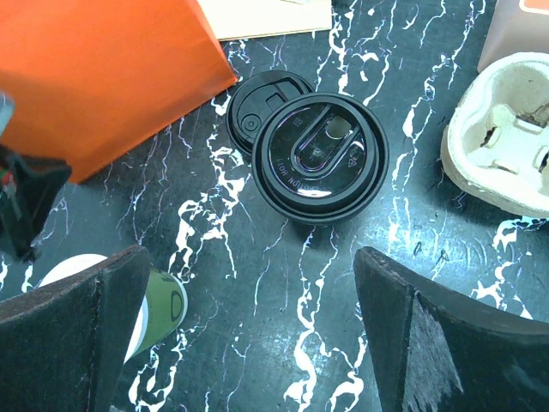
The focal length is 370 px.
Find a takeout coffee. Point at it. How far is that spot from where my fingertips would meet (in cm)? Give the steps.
Where the fingertips would meet: at (248, 254), depth ≈ 14.9 cm
Takeout coffee: at (320, 158), depth ≈ 23.4 cm
Forward = object depth - fingertip depth = 23.4 - 14.9 = 8.5 cm
Right of the fingertips ≈ 4.0 cm
Down from the fingertips ≈ -5.0 cm
Distance = sqrt(forward^2 + right^2 + down^2) = sqrt(8.5^2 + 4.0^2 + (-5.0)^2) = 10.6 cm
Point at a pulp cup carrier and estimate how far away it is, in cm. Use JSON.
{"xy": [539, 146], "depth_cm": 28.8}
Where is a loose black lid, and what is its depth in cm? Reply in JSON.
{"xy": [268, 98], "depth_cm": 33.4}
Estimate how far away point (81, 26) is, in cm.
23.4
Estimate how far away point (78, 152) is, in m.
0.350
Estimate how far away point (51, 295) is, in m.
0.091
